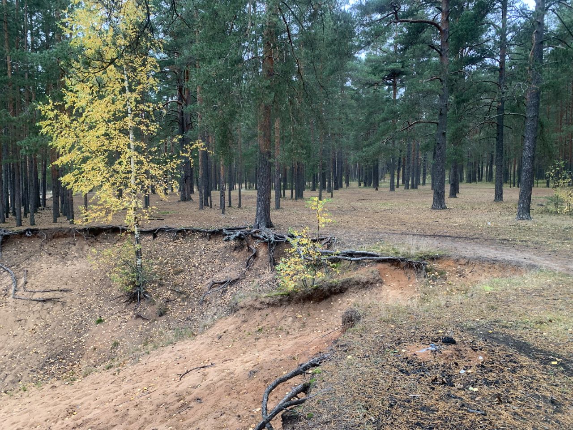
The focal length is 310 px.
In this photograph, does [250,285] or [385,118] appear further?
[385,118]

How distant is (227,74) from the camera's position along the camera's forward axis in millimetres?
9148

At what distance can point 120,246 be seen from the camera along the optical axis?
11531 millimetres

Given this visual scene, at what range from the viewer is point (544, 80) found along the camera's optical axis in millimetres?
12344

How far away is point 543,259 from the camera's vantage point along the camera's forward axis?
706 centimetres

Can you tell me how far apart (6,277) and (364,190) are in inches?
1273

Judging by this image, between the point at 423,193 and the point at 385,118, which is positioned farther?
the point at 423,193

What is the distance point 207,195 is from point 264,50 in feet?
45.2

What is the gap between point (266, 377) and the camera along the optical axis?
163 inches

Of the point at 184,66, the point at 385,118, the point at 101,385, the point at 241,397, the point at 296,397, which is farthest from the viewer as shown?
the point at 385,118

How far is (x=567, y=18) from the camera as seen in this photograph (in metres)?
15.6

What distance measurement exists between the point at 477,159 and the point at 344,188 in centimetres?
1828

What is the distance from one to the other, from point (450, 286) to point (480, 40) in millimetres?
16843

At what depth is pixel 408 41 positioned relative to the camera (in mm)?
16781

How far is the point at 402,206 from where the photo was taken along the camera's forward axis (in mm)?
19297

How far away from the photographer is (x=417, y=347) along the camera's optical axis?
11.8 feet

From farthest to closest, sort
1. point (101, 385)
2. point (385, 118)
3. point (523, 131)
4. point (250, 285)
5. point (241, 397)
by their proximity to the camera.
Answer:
point (385, 118), point (523, 131), point (250, 285), point (101, 385), point (241, 397)

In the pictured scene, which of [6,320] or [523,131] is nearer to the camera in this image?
[6,320]

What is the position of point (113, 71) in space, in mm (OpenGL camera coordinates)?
(-4580, 3776, -8234)

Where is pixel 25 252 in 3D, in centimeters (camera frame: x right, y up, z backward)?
(-1043, -149, -1245)

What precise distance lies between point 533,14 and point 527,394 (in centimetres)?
1345

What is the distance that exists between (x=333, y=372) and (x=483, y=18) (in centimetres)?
1826

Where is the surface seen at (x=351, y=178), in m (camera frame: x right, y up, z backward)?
(14.53, 8.14, -69.56)
